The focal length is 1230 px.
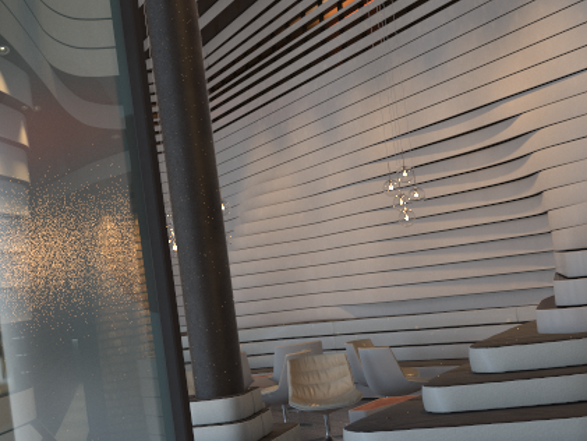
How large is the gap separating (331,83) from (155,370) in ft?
42.9

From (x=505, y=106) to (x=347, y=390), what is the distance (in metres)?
2.97

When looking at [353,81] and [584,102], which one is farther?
[353,81]

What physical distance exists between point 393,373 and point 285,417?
1501 millimetres

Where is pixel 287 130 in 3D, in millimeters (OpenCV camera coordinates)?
(-82, -1190, 16519)

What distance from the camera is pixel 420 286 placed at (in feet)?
45.8

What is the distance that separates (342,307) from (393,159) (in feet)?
8.12

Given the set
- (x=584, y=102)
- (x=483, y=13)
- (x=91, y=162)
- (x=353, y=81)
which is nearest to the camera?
(x=91, y=162)

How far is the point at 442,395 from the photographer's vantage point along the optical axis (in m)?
7.54

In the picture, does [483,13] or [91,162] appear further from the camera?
[483,13]

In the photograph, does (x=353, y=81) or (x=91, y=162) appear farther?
(x=353, y=81)

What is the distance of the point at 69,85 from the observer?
2.02 meters

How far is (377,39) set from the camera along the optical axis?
13743 millimetres

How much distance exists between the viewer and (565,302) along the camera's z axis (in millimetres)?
8326

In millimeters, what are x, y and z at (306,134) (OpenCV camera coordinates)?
(154, -1094, 15946)

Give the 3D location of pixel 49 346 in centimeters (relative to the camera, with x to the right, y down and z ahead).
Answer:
(-38, 20, 190)

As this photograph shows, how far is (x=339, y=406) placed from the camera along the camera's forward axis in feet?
35.2

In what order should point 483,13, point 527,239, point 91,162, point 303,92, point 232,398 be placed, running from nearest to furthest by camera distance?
point 91,162, point 232,398, point 483,13, point 527,239, point 303,92

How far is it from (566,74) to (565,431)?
4.43 meters

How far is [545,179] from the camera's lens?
10940 millimetres

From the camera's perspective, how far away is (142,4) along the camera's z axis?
1825cm

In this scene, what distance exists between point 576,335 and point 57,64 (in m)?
6.28

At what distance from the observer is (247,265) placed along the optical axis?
1674 centimetres
